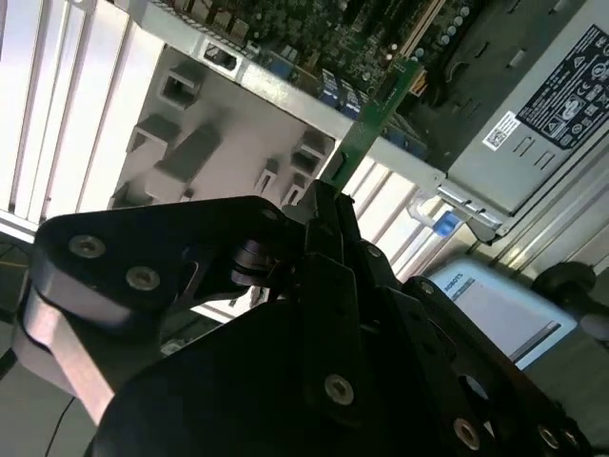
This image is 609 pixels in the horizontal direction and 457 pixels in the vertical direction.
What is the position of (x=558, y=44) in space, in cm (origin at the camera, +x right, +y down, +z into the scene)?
(15.7, -11.2, 23.0)

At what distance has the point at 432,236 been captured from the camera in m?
0.490

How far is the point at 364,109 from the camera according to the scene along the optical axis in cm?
17.3

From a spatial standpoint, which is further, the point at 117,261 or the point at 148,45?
the point at 148,45

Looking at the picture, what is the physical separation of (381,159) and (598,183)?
13.78 inches

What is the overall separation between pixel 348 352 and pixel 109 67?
0.432 meters

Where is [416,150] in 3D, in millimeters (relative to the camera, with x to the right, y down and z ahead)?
(91, -60, 304)

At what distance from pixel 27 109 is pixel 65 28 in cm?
10.8

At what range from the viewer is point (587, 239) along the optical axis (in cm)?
48.6

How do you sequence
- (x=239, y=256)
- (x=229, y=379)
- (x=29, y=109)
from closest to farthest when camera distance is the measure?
1. (x=229, y=379)
2. (x=239, y=256)
3. (x=29, y=109)

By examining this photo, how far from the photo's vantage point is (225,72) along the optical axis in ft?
0.785

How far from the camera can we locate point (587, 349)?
178.7 cm

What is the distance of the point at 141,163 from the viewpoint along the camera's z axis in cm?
44.3

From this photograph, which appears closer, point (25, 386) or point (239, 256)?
point (239, 256)

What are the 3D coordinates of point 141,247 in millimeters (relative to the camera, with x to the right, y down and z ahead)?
(-35, 5, 81)

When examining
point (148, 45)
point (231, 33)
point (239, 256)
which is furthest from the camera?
point (148, 45)

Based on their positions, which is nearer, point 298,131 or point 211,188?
point 298,131

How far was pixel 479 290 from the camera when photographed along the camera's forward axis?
496 millimetres

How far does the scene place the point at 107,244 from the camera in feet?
0.255

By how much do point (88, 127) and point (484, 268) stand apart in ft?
1.674

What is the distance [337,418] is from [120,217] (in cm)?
6.3

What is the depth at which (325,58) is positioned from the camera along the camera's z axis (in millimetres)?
372

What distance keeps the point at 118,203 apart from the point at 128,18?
0.201 meters
